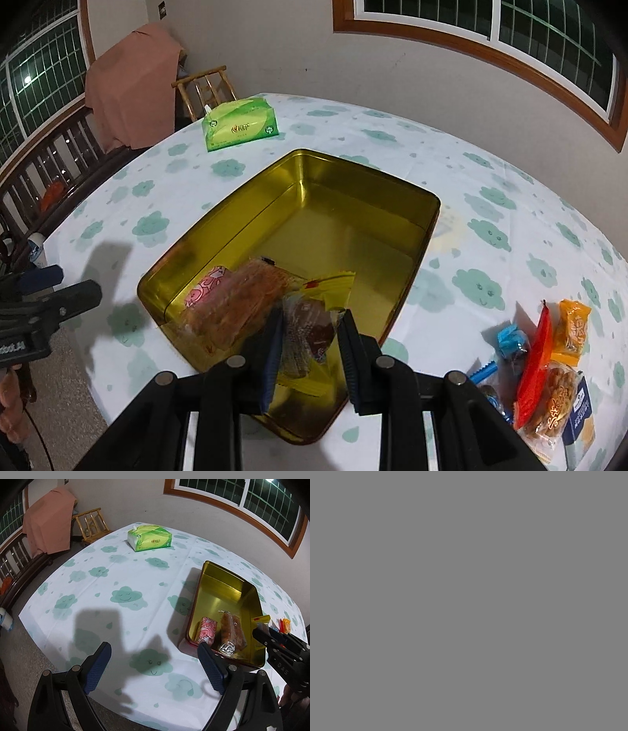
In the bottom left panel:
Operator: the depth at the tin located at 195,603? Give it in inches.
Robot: It's roughly 7.4 inches from the lens.
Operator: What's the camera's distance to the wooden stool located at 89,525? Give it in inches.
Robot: It's 43.6 inches away.
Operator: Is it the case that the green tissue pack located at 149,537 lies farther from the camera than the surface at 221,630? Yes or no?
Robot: yes
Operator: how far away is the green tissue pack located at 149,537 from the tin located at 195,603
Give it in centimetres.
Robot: I get 28.0 centimetres.
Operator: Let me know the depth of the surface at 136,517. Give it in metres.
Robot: About 1.079 metres from the camera.
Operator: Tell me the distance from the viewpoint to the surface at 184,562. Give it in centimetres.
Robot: Depth: 34.1 centimetres.
